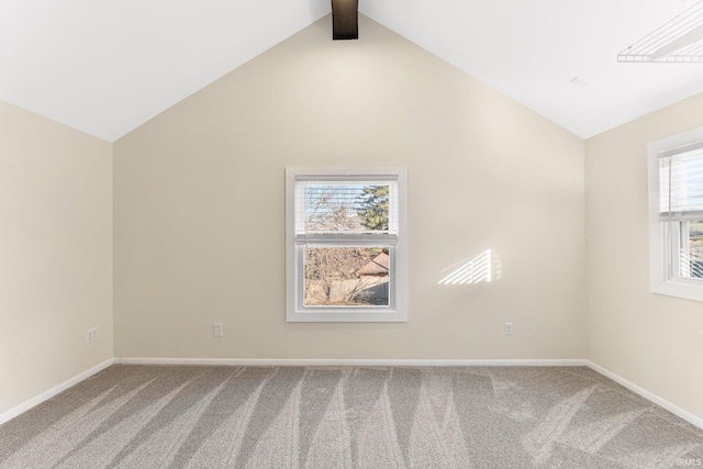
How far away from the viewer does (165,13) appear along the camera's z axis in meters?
2.66

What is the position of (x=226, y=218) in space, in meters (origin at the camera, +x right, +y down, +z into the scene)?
(-1.20, -0.16, 3.64)

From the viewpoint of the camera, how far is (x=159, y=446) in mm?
2266

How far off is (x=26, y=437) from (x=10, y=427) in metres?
0.23

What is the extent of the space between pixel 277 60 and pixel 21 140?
2.15m

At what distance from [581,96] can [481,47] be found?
36.1 inches

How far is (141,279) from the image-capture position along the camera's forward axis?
366 centimetres

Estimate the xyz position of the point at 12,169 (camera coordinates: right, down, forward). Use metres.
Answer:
(-2.35, -0.45, 2.62)

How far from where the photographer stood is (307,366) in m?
3.60

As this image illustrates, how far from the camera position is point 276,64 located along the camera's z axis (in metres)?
3.66

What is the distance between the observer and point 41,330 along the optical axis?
2855 millimetres

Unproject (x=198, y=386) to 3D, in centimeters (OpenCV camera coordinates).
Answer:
(-127, 126, 314)

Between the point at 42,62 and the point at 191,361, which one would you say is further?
the point at 191,361

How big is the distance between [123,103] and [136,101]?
11 centimetres

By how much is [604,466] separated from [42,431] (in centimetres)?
341

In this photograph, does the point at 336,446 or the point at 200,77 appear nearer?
the point at 336,446

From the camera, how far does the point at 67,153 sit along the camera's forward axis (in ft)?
10.2

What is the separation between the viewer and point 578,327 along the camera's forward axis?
3.63 metres

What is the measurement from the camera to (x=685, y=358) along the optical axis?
2.59 metres

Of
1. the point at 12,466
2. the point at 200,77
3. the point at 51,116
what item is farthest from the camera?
the point at 200,77

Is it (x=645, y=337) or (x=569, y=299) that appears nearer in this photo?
(x=645, y=337)

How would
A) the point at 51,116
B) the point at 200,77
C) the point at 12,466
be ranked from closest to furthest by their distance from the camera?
the point at 12,466 → the point at 51,116 → the point at 200,77

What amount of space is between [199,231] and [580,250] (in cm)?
368
